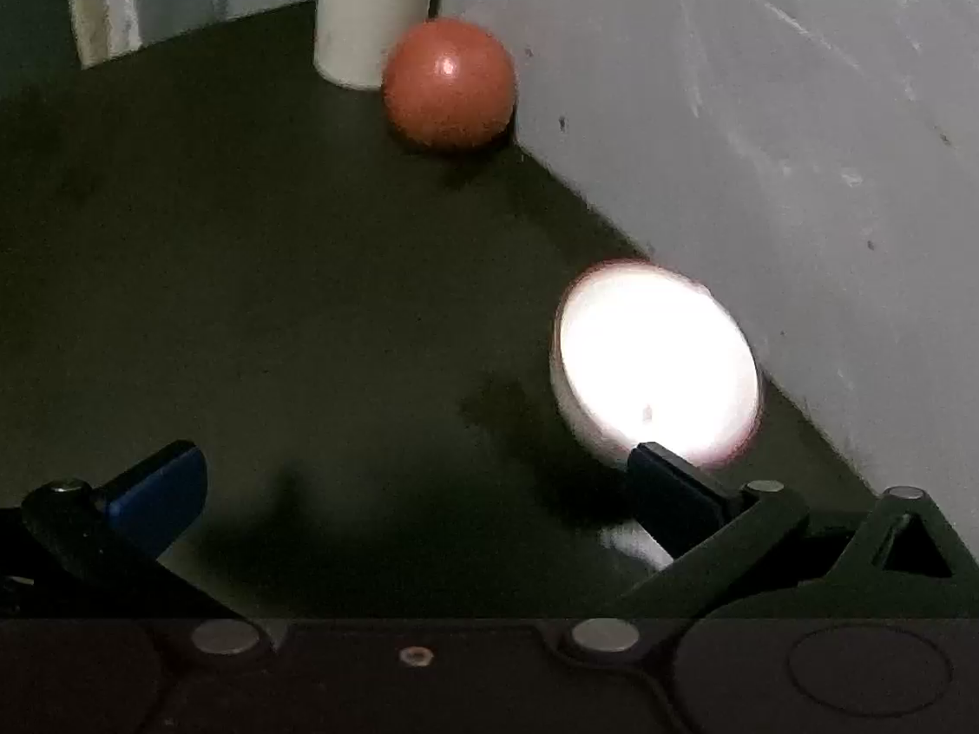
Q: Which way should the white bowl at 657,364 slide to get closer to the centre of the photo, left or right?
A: left
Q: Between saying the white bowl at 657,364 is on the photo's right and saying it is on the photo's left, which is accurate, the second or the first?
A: the first
